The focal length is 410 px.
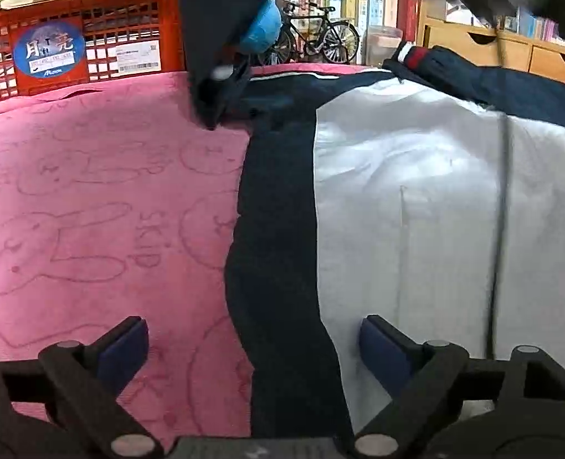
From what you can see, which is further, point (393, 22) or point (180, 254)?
point (393, 22)

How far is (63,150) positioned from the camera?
310mm

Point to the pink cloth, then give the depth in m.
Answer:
(36, 209), 0.236 m

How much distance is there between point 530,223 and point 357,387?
161 millimetres

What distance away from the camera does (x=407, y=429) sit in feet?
0.213

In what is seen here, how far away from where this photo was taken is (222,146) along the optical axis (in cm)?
31.6

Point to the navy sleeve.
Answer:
[216, 31]

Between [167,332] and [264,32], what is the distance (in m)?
0.427

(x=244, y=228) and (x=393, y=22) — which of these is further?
(x=393, y=22)

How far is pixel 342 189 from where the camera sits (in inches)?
9.68

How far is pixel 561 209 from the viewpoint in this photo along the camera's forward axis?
9.38 inches

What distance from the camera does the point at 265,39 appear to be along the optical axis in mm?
485

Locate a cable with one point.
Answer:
[499, 225]

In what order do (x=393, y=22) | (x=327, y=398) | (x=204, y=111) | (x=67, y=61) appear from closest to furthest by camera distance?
1. (x=327, y=398)
2. (x=204, y=111)
3. (x=67, y=61)
4. (x=393, y=22)

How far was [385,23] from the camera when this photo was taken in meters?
0.582

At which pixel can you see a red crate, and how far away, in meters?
[58,42], 0.441 meters

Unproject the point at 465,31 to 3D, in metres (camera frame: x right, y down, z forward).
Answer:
(0.302, -0.318, 0.572)

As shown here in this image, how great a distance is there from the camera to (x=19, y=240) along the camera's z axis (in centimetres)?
21.0

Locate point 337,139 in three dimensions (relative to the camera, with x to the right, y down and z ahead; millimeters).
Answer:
(42, -67, 306)

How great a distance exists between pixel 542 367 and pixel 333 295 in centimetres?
10.2

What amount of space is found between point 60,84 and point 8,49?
0.093 meters

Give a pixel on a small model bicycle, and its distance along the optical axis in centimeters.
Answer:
(313, 37), 55.9 centimeters
